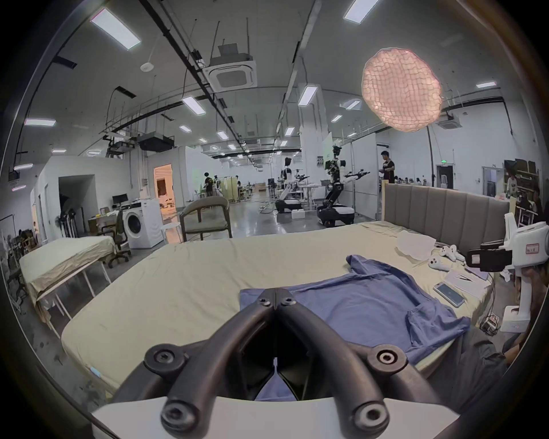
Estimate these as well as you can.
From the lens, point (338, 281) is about fifty-six centimetres away.
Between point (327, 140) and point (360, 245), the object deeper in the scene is point (327, 140).
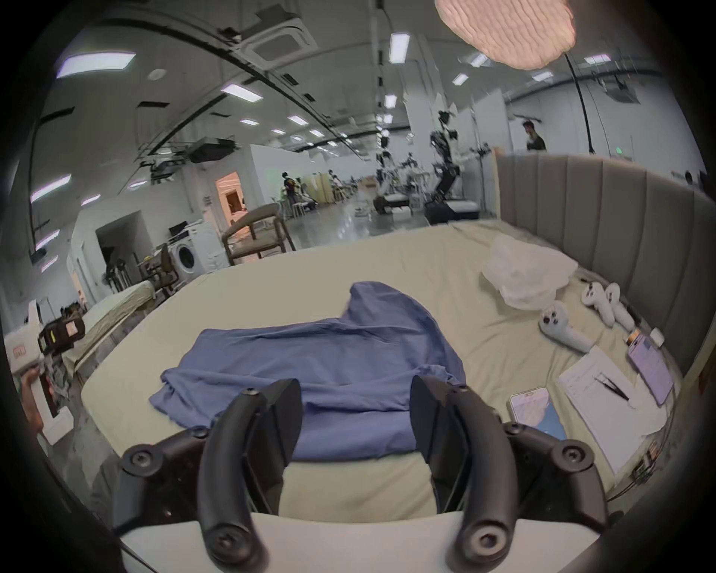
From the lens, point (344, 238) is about three hundred thirteen centimetres away.
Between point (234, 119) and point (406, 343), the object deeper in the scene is point (234, 119).
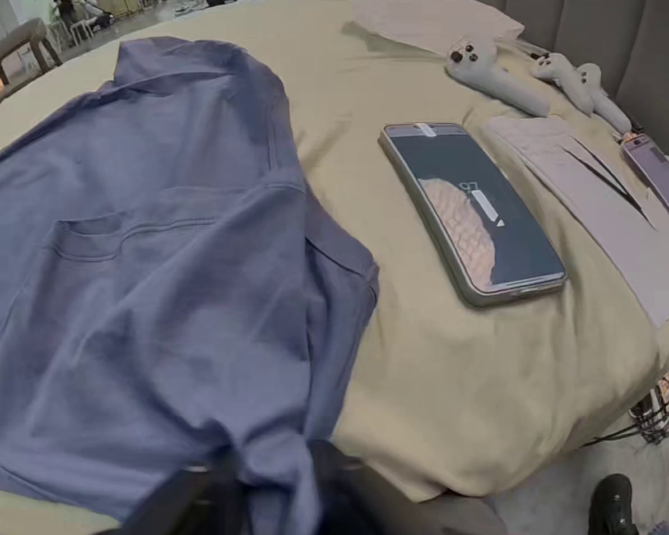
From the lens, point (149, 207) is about eighteen centimetres away.
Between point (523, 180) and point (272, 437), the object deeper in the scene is point (523, 180).
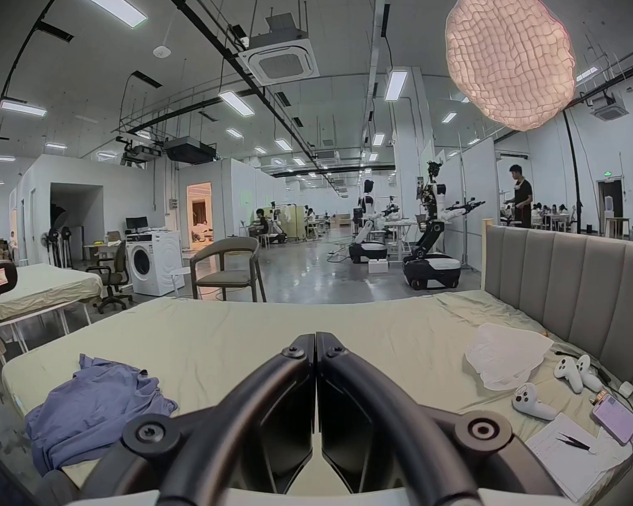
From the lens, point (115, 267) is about two hundred six centimetres away.
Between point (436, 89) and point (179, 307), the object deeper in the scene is point (436, 89).
